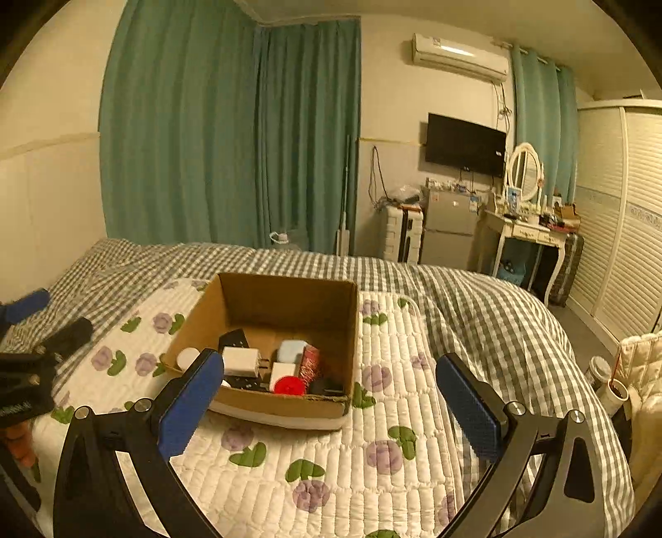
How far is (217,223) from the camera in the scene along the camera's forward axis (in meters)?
1.662

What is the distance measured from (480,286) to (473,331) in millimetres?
168

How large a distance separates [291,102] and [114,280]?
2.163 m

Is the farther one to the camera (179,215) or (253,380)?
(179,215)

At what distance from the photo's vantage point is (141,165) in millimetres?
916

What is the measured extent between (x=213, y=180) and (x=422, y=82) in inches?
74.03

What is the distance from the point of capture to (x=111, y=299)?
1.363 ft

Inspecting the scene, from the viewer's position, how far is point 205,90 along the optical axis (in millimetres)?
1166

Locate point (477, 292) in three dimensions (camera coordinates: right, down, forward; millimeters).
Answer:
(291, 30, 443)

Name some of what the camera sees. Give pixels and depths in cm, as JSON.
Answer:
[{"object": "pale blue case", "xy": [291, 350], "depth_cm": 36.9}, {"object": "red cap", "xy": [289, 385], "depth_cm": 26.5}, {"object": "white floral quilted mat", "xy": [397, 414], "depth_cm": 28.6}, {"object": "white charger", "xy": [241, 361], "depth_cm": 32.5}, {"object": "open cardboard box", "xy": [289, 302], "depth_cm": 40.1}]

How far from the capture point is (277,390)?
0.259 metres

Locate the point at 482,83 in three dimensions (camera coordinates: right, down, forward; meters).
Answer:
(1.373, -1.747, 1.470)

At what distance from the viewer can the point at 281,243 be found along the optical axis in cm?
169.0

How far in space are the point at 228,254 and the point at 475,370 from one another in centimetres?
62.1

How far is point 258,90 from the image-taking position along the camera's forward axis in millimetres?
1811

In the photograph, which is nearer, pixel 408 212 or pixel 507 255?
pixel 408 212

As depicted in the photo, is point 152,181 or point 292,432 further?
point 152,181

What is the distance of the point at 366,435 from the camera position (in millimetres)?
270
